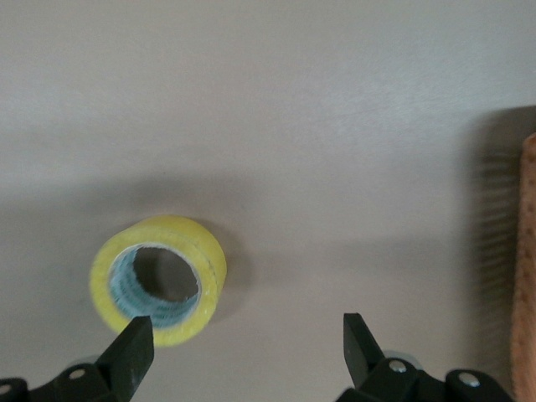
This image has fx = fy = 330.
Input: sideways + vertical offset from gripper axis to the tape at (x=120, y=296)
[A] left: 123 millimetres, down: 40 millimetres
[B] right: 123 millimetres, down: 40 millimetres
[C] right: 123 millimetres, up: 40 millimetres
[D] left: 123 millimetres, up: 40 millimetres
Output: A
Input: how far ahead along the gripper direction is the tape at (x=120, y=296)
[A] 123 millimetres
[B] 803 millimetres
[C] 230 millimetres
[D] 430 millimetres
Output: A
